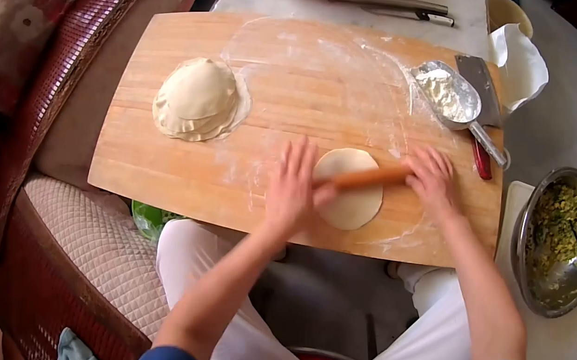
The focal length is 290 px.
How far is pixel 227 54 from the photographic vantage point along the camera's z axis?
23.77 inches

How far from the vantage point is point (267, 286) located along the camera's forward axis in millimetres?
939

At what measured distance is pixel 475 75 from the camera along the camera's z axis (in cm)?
52.8

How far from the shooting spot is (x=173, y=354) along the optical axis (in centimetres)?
26.9

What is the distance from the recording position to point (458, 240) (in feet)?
1.315

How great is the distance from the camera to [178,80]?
1.825ft

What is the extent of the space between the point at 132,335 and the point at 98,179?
37.6 centimetres

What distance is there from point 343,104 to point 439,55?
0.897 feet

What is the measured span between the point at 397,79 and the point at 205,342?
59.8cm

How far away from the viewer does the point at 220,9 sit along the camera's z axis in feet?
2.168

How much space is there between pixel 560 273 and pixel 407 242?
47.1 cm

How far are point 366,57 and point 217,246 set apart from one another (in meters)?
0.504

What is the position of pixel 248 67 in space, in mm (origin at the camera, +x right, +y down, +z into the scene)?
(-93, -245, 592)

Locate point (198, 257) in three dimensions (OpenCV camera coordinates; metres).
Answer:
(-0.159, 0.135, 0.470)

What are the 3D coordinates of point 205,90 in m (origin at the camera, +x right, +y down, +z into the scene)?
(-0.173, -0.178, 0.548)

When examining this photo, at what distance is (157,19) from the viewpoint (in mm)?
653

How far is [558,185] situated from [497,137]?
214 mm

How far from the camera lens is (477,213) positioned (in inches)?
18.96
